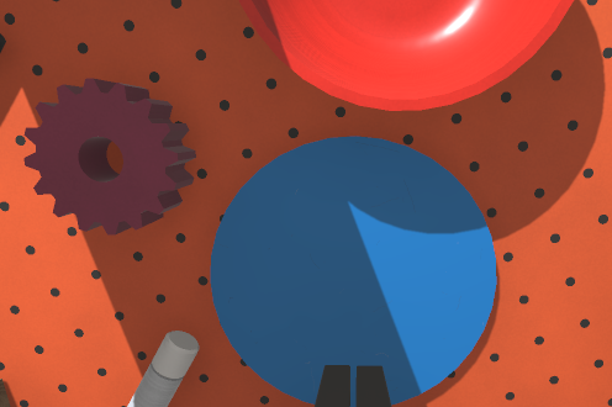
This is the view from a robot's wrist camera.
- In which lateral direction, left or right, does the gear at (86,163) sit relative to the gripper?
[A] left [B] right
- A
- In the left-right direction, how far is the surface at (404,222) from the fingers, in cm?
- 1.7cm right.
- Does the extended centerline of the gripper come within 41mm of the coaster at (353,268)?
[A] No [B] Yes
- B
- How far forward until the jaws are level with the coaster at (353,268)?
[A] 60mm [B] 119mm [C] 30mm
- C
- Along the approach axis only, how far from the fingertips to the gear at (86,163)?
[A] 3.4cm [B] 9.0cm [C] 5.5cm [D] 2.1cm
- D
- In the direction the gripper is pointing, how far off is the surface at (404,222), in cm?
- 3.0cm.
